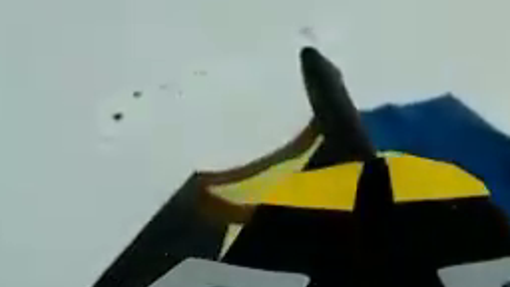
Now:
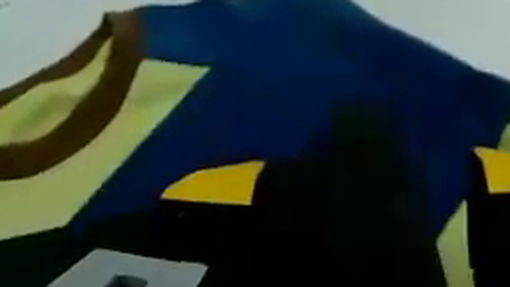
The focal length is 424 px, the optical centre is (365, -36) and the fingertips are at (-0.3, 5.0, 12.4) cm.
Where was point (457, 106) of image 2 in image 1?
out of view
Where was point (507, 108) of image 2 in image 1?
out of view
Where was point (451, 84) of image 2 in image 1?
out of view
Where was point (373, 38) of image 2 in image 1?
[479, 135]
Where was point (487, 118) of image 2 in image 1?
out of view
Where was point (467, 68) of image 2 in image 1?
out of view
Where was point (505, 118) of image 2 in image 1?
out of view
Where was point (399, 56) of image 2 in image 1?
[493, 148]
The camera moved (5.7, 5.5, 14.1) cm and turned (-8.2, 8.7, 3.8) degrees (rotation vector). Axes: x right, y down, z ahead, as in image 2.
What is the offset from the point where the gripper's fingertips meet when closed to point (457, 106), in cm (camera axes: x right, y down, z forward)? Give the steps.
Match in image 1: out of view, so can't triangulate
Depth by eye ≈ 18.0 cm
Right of the camera ≈ 4.1 cm
Down from the camera ≈ 6.4 cm
Offset = (right, down, depth) - fingertips = (4.1, 6.4, 18.0) - (-0.3, 5.0, 12.4) = (4.4, 1.4, 5.6) cm
Between the fingers? no
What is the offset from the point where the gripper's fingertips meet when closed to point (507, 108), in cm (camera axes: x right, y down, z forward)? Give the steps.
Match in image 1: out of view, so can't triangulate
Depth by eye ≈ 17.7 cm
Right of the camera ≈ 6.4 cm
Down from the camera ≈ 6.5 cm
Offset = (right, down, depth) - fingertips = (6.4, 6.5, 17.7) - (-0.3, 5.0, 12.4) = (6.7, 1.5, 5.3) cm
Between the fingers? no
